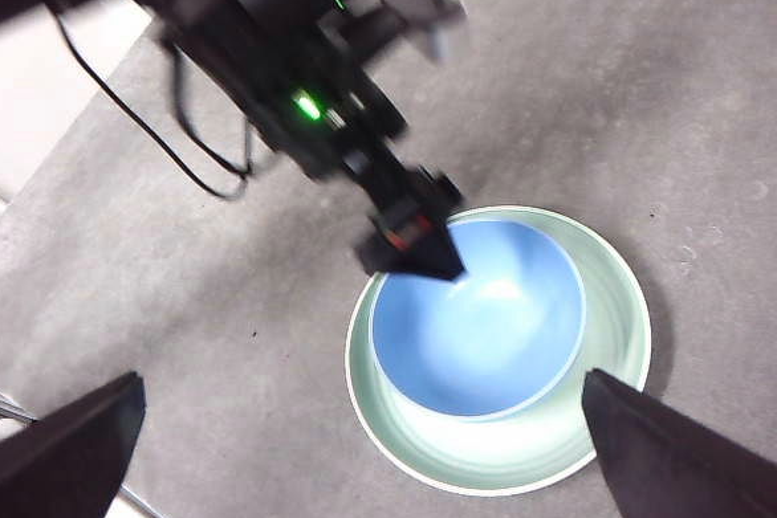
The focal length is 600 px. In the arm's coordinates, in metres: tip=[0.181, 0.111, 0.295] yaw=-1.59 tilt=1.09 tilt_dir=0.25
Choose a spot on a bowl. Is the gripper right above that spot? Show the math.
Bowl: at (478, 321)
Spot straight below the gripper: below the image
Error right in the image ≈ -0.041 m
Error up in the image ≈ 0.164 m
Image right, in the arm's axes = (cos(yaw), sin(yaw)) = (cos(-1.59), sin(-1.59)) = (-0.019, -1.000)
Image up, in the arm's axes = (-sin(yaw), cos(yaw)) = (1.000, -0.019)
Move = error right · image right + error up · image up = -0.041 · (-0.019, -1.000) + 0.164 · (1.000, -0.019) = (0.165, 0.038) m
New position = tip + move = (0.181, 0.111) + (0.165, 0.038) = (0.346, 0.149) m
Length of the move = √(0.165² + 0.038²) = 0.169 m
Lined up (within 0.02 m)? 0.169 ≥ 0.02, so no
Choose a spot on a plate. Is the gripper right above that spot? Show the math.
Plate: at (512, 453)
Spot straight below the gripper: below the image
Error right in the image ≈ -0.033 m
Error up in the image ≈ 0.072 m
Image right, in the arm's axes = (cos(yaw), sin(yaw)) = (cos(-1.59), sin(-1.59)) = (-0.019, -1.000)
Image up, in the arm's axes = (-sin(yaw), cos(yaw)) = (1.000, -0.019)
Move = error right · image right + error up · image up = -0.033 · (-0.019, -1.000) + 0.072 · (1.000, -0.019) = (0.073, 0.032) m
New position = tip + move = (0.181, 0.111) + (0.073, 0.032) = (0.254, 0.143) m
Length of the move = √(0.073² + 0.032²) = 0.080 m
Lined up (within 0.02 m)? 0.080 ≥ 0.02, so no
